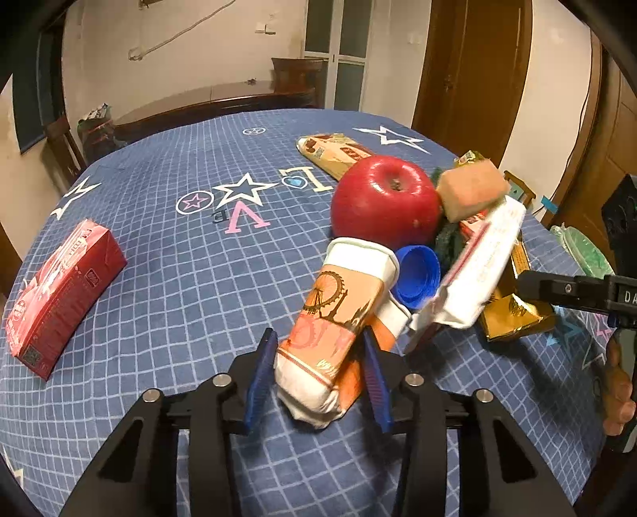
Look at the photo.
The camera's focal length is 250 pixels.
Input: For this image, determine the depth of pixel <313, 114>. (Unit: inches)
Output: The camera is 18.5 in from pixel <313, 114>.
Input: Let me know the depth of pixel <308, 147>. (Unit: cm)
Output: It's about 29.3 cm away.
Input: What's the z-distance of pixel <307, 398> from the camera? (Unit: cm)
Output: It's about 9.2 cm away.
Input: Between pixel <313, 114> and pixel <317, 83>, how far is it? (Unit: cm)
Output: My estimate is 184.5 cm.
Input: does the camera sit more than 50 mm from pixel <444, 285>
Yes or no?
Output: Yes.
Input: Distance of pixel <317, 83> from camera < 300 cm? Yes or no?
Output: Yes.
